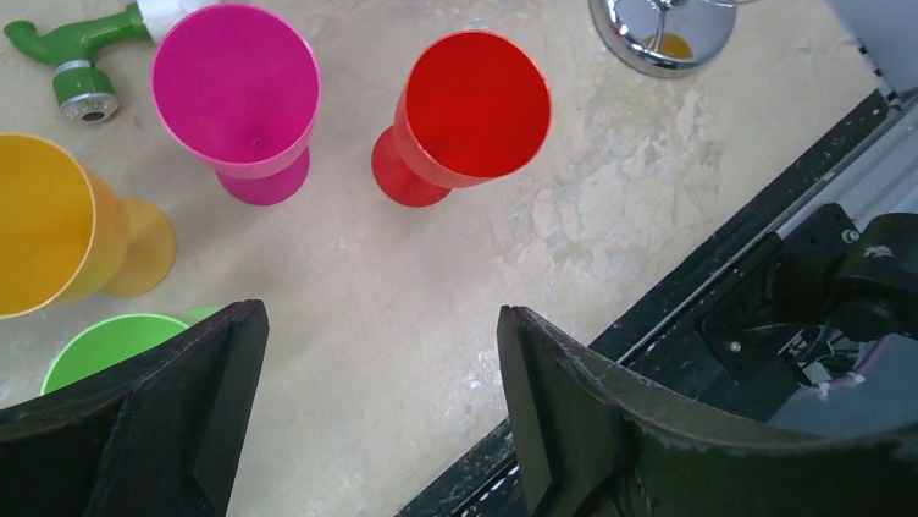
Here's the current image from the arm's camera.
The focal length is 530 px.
If you slide a card upward over the picture from the bottom, which of the red cup located at column 466, row 135 or the yellow cup located at column 21, row 236 disappears later? The red cup.
Is the gripper's left side, from the camera's view, the side facing the red cup located at column 466, row 135? No.
Which side of the red cup located at column 466, row 135, right or left from the camera's view, is farther from the green cup located at column 121, row 336 for a hand to reach in? Right.
Hooking the pink cup located at column 237, row 82 and towing it rightward across the picture would take it which way, away from the centre or toward the centre? Toward the centre.
Between saying the pink cup located at column 237, row 82 is on the photo's right and saying it is on the photo's left, which is accurate, the second or the first? The second.
